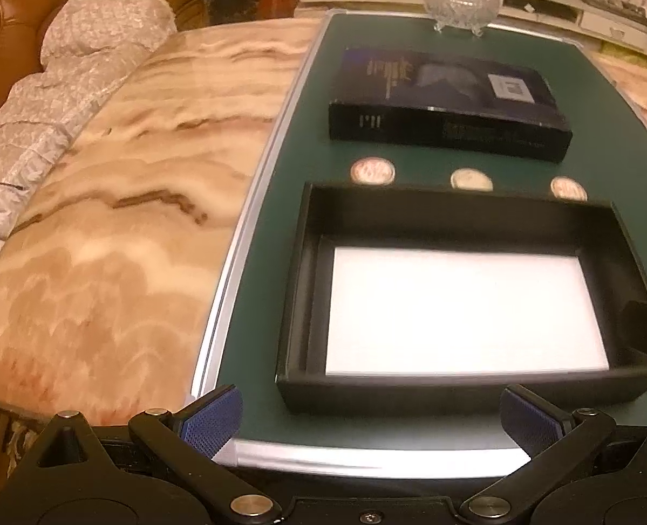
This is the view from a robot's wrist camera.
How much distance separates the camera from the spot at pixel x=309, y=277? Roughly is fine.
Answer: Around 29 centimeters.
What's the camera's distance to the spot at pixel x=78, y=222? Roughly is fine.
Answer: Around 40 centimeters.
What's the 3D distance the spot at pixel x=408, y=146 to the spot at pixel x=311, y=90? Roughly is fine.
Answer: Around 18 centimeters.
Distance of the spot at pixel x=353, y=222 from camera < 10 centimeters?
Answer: No.
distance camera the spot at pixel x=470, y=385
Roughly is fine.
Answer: Around 21 centimeters.
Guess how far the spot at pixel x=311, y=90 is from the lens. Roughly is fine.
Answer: Around 51 centimeters.
